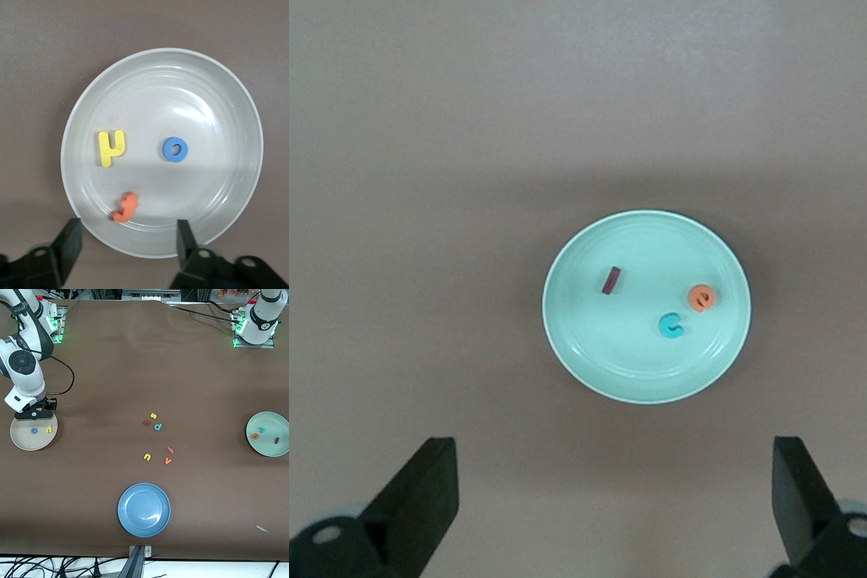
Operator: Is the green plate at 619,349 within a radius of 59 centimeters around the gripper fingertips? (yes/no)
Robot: yes
